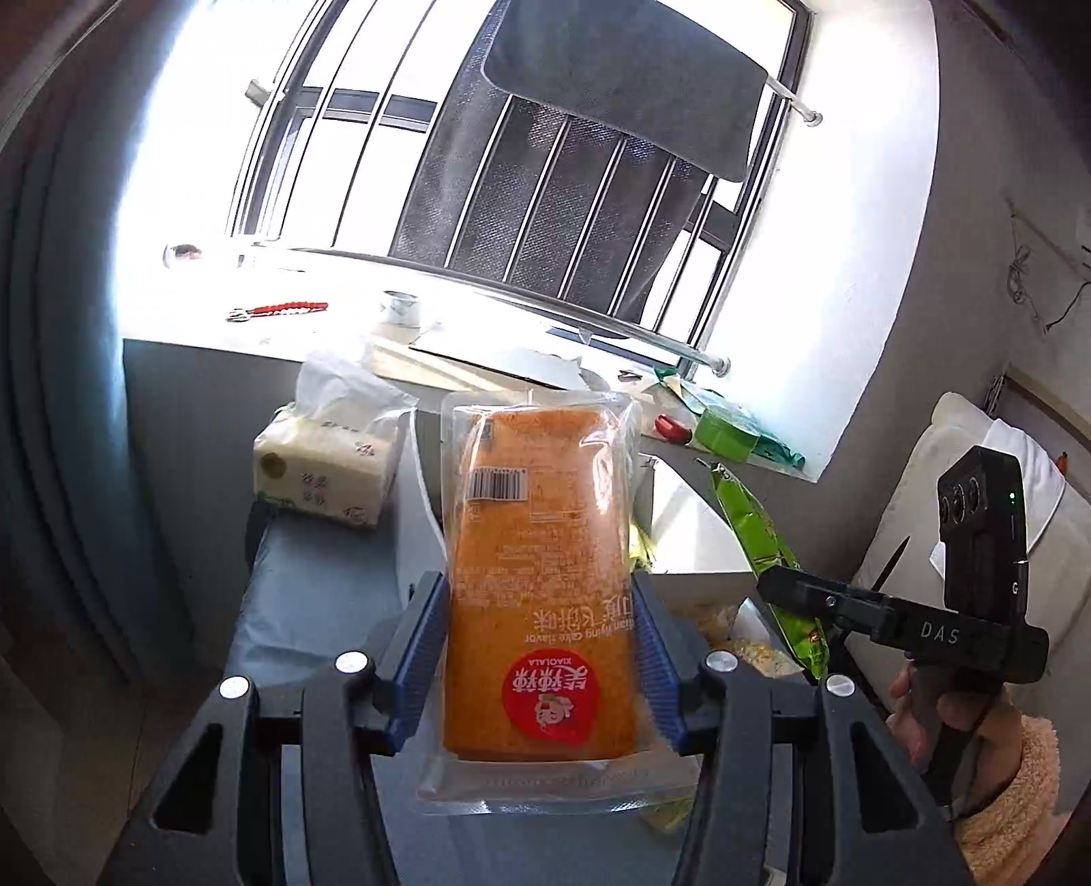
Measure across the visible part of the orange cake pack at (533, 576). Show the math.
True size ≈ 5.0 cm
Edge pixels: (449, 576), (630, 576)
Size in pixels = 630 - 449 = 181 px
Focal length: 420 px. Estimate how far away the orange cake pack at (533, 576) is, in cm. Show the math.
Distance = focal length · true size / size in pixels = 420 · 5.0 / 181 = 11.6 cm
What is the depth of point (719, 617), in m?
0.317
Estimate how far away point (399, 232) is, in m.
0.714
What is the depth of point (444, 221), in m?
0.723
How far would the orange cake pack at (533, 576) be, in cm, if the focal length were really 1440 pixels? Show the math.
Distance = focal length · true size / size in pixels = 1440 · 5.0 / 181 = 39.8 cm
